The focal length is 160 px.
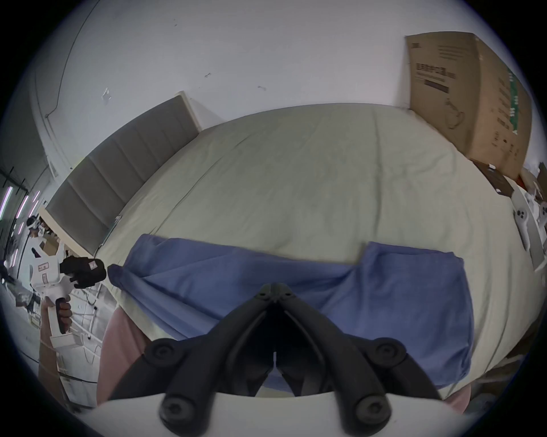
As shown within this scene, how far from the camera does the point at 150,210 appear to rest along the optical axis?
440 millimetres

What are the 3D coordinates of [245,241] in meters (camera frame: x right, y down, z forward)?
(-0.046, 0.037, 0.265)

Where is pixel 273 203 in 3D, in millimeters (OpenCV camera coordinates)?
(0, -29, 304)

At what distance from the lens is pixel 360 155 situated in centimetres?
34.1

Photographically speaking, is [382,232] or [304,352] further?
[382,232]

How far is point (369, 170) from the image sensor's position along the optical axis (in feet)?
0.978

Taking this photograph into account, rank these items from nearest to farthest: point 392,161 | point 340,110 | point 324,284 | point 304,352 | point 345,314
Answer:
1. point 304,352
2. point 345,314
3. point 324,284
4. point 392,161
5. point 340,110

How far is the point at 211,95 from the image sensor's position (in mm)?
854

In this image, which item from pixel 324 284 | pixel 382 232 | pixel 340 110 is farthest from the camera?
pixel 340 110

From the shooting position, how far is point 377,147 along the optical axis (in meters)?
0.349

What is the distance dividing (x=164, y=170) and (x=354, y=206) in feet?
2.777

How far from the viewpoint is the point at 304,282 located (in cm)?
18.9

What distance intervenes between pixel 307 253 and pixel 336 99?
95.7 centimetres

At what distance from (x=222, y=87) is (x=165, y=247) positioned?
1067 mm

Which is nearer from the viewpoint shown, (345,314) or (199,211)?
(345,314)

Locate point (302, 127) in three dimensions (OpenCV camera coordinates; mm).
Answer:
(109, -338, 533)

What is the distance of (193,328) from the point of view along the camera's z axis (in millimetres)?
160

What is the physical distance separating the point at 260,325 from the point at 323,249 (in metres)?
0.171

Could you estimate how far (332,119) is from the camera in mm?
541

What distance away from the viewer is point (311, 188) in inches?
12.01

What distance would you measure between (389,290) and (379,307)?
0.085ft

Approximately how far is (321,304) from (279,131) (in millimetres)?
582

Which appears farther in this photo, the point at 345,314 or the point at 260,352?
the point at 345,314
